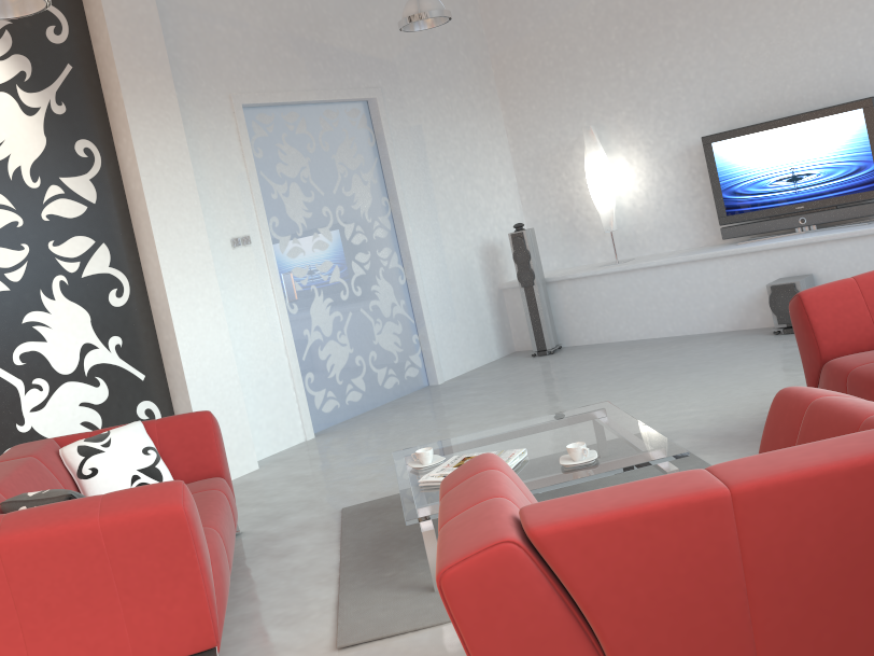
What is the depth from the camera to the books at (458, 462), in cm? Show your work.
Edge pixels: (419, 477), (527, 453)
Physical span across the line of sight ≈ 46.3 cm
Span in pixels = √((527 − 419)² + (477 − 453)²) = 111 px
Focal length ≈ 950 px
Depth = focal length × physical span / span in pixels = 950 × 46.3 / 111 = 396.3 cm
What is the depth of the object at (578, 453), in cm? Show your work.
Edge pixels: (559, 460), (597, 452)
Physical span across the line of sight ≈ 15.6 cm
Span in pixels = √((597 − 559)² + (460 − 452)²) = 39 px
Depth = focal length × physical span / span in pixels = 950 × 15.6 / 39 = 380.0 cm
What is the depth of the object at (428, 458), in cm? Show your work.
Edge pixels: (408, 467), (442, 455)
Physical span across the line of sight ≈ 16.1 cm
Span in pixels = √((442 − 408)² + (467 − 455)²) = 36 px
Depth = focal length × physical span / span in pixels = 950 × 16.1 / 36 = 424.9 cm
